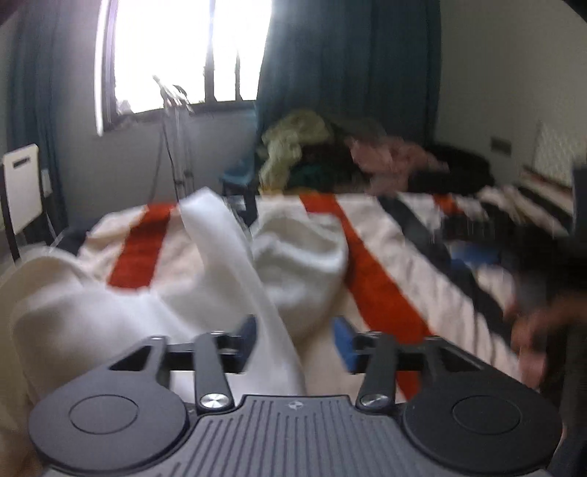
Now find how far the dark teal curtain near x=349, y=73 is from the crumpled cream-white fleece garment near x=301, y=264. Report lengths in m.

roughly 1.62 m

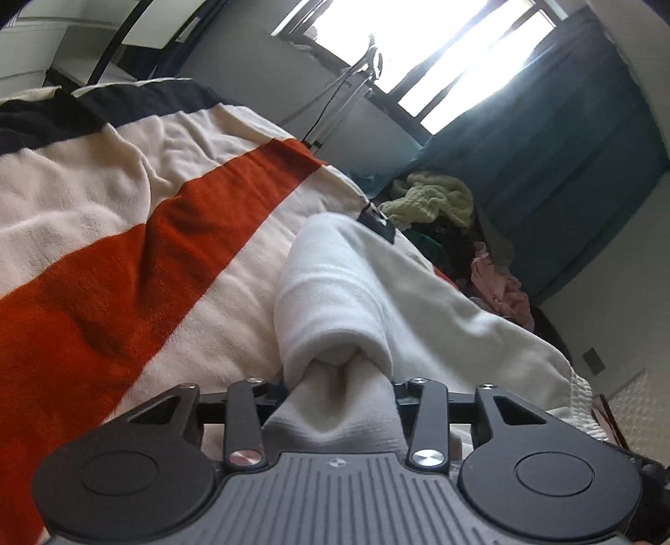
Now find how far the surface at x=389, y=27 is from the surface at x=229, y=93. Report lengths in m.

roughly 0.95 m

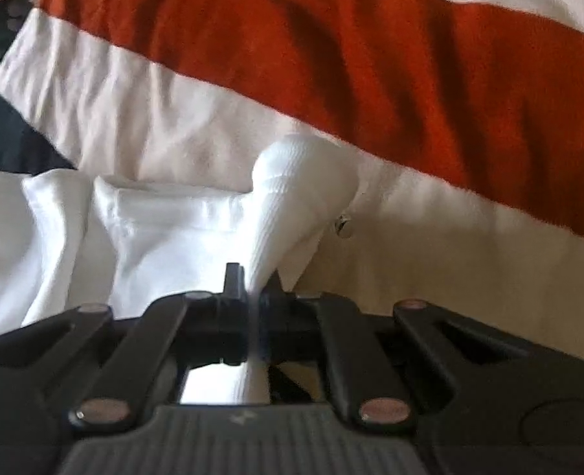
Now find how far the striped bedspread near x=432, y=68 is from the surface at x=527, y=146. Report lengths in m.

roughly 0.06 m

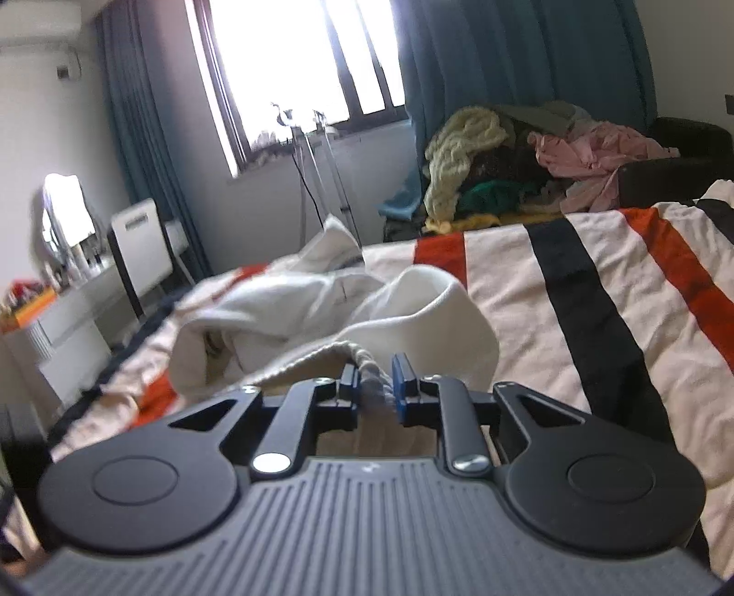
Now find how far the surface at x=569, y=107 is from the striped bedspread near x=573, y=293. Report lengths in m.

roughly 1.19 m

